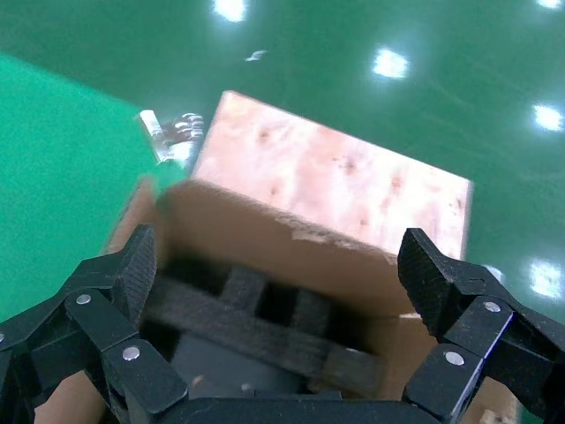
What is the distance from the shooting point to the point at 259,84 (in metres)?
0.539

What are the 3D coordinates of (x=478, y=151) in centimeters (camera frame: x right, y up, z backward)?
(28.4, 8.8, -57.9)

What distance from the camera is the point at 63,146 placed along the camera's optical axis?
0.466m

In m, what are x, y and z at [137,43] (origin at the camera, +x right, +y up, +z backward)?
(-0.201, 0.232, -0.518)

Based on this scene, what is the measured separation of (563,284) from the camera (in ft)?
1.822

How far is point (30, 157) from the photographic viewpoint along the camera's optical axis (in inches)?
17.92

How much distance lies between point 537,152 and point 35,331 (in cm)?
68.2

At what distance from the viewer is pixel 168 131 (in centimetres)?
49.9

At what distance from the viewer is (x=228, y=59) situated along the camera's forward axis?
1.767 feet

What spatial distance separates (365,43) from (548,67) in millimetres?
302

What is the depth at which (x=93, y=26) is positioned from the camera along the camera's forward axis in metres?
0.512

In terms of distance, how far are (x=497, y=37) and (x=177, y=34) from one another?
49.8 centimetres

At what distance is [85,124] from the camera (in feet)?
1.569

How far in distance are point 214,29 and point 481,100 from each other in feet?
1.350

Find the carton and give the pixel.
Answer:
[267, 220]
